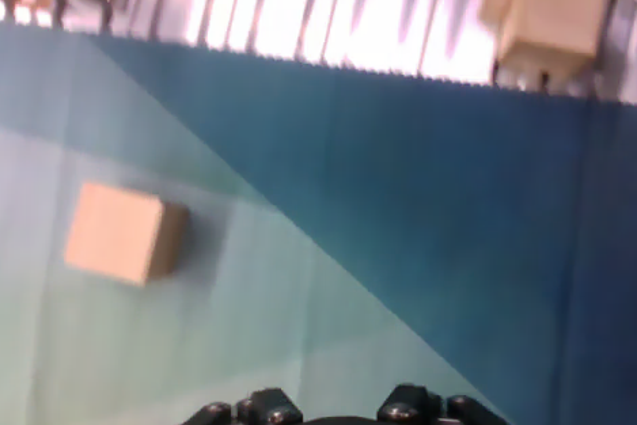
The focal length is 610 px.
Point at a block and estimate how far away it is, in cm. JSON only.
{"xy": [126, 224], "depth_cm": 44.4}
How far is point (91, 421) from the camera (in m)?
0.50
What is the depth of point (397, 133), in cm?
50.1
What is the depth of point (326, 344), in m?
0.50
